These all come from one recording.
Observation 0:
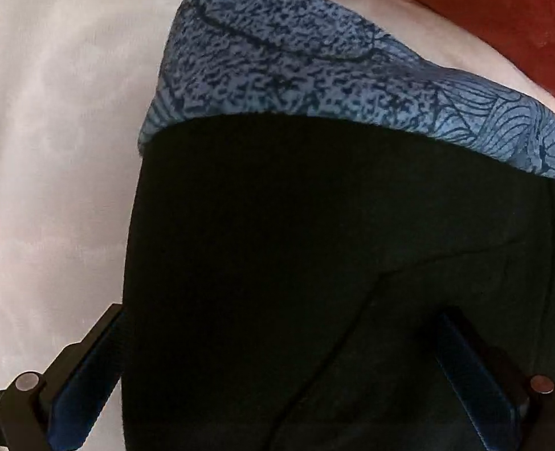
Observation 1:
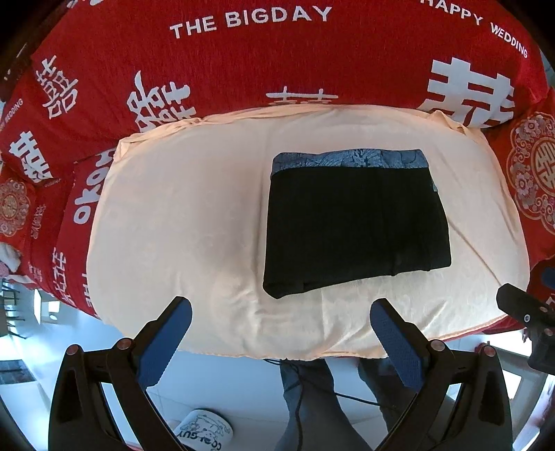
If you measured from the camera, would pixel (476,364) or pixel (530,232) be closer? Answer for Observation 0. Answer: Pixel (476,364).
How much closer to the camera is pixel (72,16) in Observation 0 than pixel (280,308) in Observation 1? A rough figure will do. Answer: 9 inches.
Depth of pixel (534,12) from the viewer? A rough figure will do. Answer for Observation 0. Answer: About 5 inches.
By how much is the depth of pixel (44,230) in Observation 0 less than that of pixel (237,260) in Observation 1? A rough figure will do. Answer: 10 inches.
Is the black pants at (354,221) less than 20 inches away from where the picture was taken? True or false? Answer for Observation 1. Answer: True.
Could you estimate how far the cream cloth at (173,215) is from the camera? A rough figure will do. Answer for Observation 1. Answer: About 15 inches.
